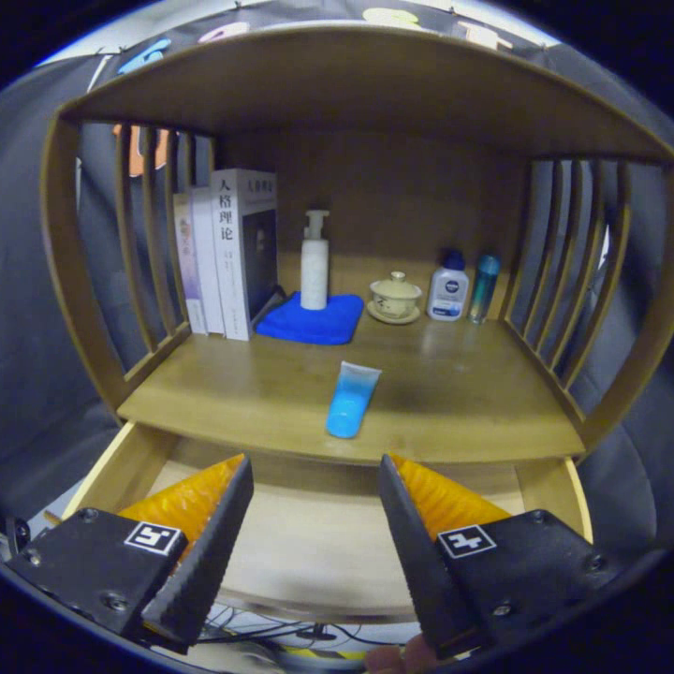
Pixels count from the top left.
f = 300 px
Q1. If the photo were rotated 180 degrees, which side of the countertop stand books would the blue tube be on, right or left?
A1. left

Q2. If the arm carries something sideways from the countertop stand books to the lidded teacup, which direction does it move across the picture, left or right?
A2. right

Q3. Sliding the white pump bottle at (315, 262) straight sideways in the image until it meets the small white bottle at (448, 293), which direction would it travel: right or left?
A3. right

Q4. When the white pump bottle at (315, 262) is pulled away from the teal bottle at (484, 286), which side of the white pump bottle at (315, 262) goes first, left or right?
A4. left

